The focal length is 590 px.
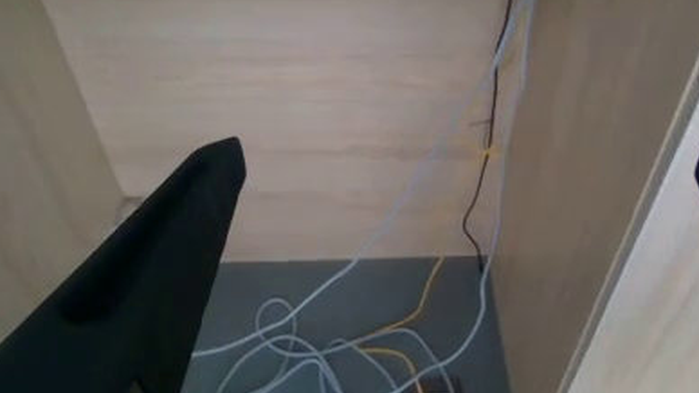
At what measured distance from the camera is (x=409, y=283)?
1239 millimetres

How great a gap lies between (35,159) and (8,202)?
81 millimetres

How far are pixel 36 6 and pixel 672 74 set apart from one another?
2.816ft

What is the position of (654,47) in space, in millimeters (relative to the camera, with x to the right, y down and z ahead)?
(274, -133, 499)

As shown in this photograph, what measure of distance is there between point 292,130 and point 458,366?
21.18 inches

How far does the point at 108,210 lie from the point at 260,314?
0.343 metres

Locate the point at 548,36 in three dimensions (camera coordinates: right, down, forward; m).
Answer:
(0.280, -0.223, 0.801)

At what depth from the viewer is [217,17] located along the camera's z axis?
0.929m

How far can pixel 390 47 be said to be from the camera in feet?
3.111

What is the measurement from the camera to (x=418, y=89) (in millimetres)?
997

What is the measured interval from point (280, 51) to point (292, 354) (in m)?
0.571

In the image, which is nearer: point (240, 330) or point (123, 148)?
point (123, 148)

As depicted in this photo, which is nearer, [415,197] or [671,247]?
[671,247]

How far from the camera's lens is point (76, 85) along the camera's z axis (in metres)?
1.017

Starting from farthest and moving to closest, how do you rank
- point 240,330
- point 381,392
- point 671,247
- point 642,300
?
point 240,330 > point 381,392 > point 642,300 > point 671,247

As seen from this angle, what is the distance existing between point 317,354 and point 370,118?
462 mm

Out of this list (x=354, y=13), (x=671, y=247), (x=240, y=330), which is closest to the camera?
(x=671, y=247)

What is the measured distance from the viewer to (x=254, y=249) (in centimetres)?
129.4

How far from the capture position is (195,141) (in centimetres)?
110.6

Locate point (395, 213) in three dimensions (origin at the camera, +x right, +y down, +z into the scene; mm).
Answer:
(96, 35, 1203)

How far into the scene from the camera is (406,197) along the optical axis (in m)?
1.169

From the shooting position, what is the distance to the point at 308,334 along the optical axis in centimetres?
119.3

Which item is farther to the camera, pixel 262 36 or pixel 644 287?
pixel 262 36
